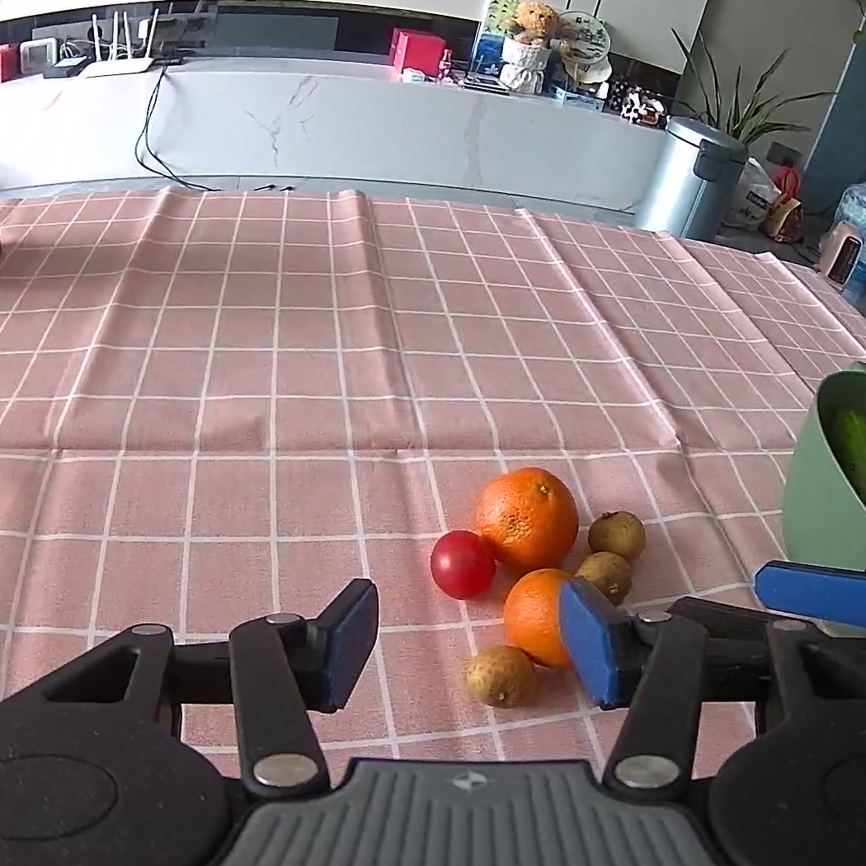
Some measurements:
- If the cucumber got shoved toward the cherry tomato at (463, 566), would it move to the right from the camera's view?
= no
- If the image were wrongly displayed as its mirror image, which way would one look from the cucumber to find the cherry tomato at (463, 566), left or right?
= right
